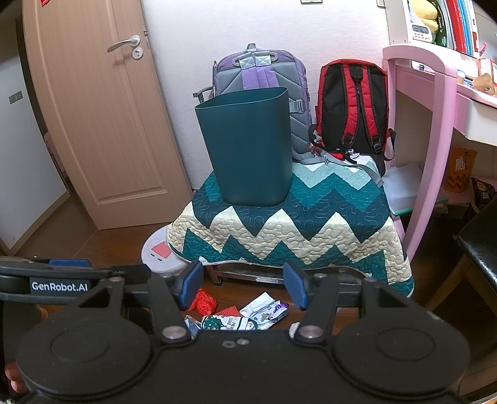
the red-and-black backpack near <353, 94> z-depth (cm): 68
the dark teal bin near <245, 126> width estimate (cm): 22
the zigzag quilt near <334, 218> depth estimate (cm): 56
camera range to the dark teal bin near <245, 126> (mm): 498
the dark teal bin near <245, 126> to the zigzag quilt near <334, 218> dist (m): 0.31
